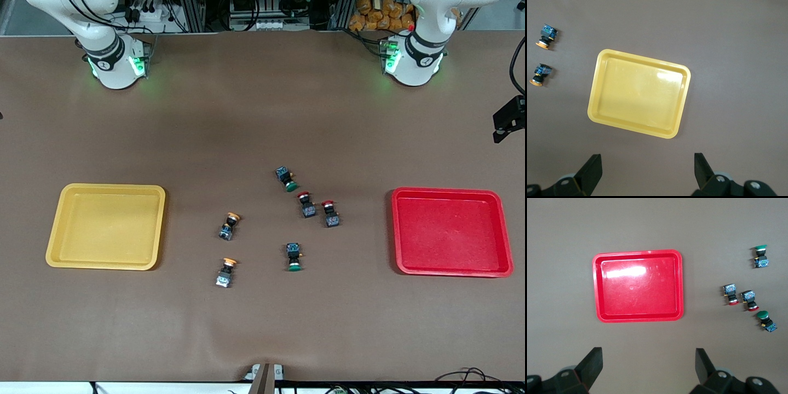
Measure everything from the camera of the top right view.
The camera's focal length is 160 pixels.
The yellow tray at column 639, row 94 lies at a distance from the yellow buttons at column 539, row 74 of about 36 centimeters.
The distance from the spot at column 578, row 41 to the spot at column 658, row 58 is 30 centimeters.
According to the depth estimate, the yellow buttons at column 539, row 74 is 56 centimeters from the camera.
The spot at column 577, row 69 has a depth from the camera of 58 centimeters.
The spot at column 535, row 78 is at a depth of 56 centimeters.
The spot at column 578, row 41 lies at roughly 58 centimeters from the camera.
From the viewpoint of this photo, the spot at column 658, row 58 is 57 centimeters away.
